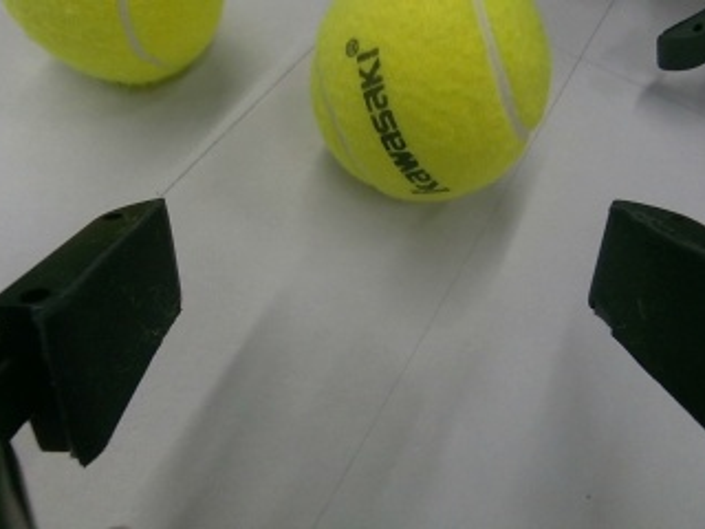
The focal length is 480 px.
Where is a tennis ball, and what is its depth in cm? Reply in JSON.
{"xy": [430, 71], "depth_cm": 11.0}
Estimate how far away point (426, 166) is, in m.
0.123
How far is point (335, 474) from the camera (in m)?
0.119
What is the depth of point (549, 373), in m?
0.135
